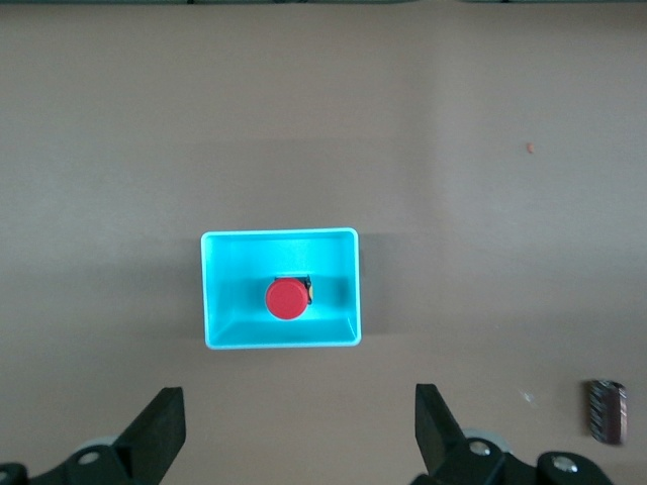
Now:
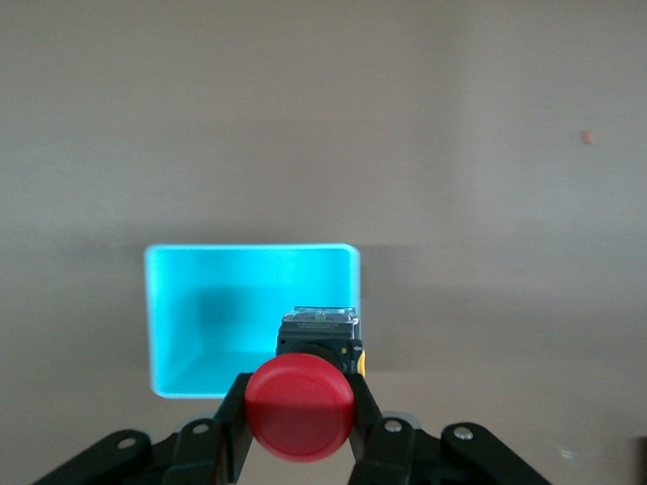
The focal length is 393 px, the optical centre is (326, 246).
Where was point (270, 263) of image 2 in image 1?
[288, 249]
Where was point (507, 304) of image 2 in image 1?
[475, 278]
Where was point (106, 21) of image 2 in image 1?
[160, 67]
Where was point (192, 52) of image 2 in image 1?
[226, 88]
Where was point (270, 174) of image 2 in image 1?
[287, 180]
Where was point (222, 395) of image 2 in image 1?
[258, 345]
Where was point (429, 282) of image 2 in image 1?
[413, 262]
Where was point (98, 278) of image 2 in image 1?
[151, 265]
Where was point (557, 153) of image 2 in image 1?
[507, 160]
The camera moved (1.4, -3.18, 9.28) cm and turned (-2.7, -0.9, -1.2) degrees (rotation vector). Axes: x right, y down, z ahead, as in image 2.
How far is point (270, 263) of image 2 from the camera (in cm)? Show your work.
Same point in image 1: (288, 249)
Lens distortion: small
With the camera's turn undone = (288, 249) rotated by (2.7, 0.9, 1.2) degrees = (294, 230)
Parallax in y = 230 - 263 = -33 px
Pixels from centre = 230 - 246 = -16 px
Depth = (focal length * move down - pixels from centre * move ahead) / parallax = (393 * (-3.18) - (-16) * 9.28) / (-33) = (-1249.74 - (-148.48)) / (-33) = -1101.26 / (-33) = 33.4 cm
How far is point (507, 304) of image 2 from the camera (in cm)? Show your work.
Same point in image 1: (475, 278)
Lens distortion: small
With the camera's turn undone = (475, 278) rotated by (2.7, 0.9, 1.2) degrees = (481, 263)
Parallax in y = 263 - 304 = -41 px
Pixels from centre = 263 - 246 = 17 px
Depth = (focal length * move down - pixels from centre * move ahead) / parallax = (393 * (-3.18) - 17 * 9.28) / (-41) = (-1249.74 - 157.76) / (-41) = -1407.5 / (-41) = 34.3 cm
